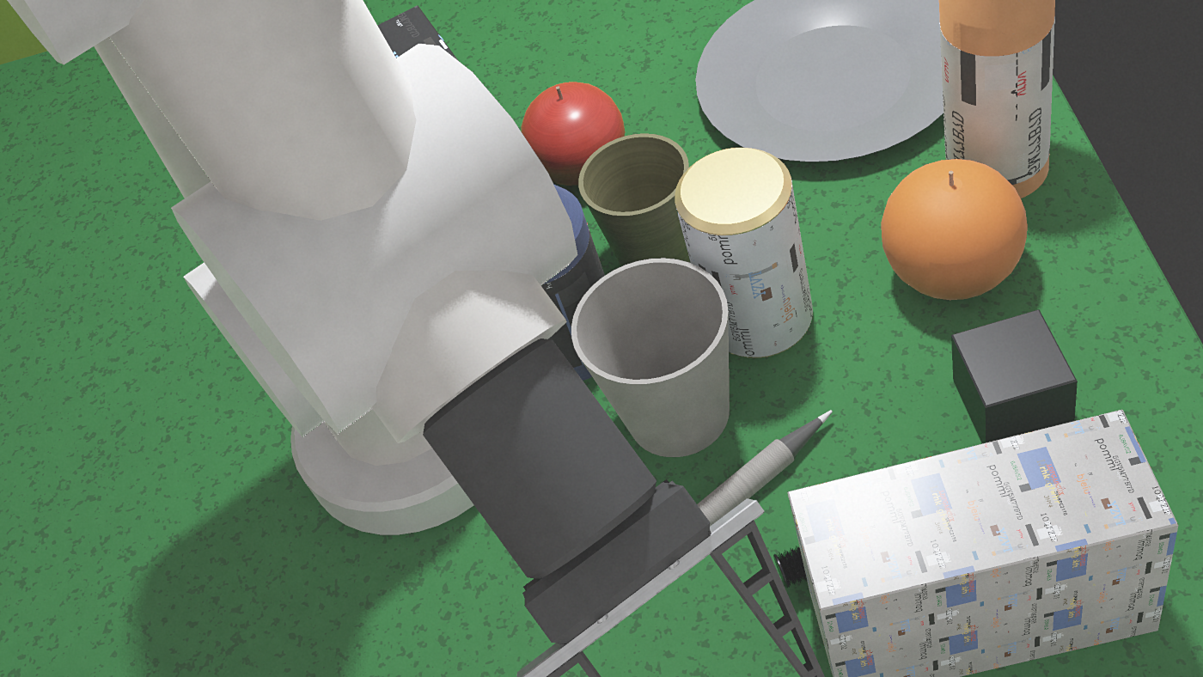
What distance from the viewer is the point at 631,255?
34.92 inches

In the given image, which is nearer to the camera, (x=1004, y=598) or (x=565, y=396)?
(x=565, y=396)

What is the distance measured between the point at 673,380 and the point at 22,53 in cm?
77.8

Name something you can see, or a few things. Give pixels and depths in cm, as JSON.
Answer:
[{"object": "block", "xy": [1013, 377], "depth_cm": 75.5}, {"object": "marker", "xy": [758, 472], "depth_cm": 79.0}]

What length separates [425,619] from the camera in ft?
2.613

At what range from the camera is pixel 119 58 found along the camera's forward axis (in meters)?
0.504

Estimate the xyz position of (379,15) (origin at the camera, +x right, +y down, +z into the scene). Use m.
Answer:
(-0.183, -0.267, 1.157)

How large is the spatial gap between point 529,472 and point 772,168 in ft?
1.070

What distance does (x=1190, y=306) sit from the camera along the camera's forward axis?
5.260 ft

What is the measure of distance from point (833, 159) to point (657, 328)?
185mm

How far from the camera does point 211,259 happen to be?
51.6cm

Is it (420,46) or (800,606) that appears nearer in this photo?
(420,46)

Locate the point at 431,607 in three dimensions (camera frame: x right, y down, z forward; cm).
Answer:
(-9.7, 15.4, 80.0)

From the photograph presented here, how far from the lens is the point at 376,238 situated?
499 millimetres

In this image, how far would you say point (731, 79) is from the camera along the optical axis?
3.278ft

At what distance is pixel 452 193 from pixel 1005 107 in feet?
1.444

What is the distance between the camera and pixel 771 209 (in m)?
0.765

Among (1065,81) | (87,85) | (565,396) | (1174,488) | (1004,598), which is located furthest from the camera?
(1065,81)
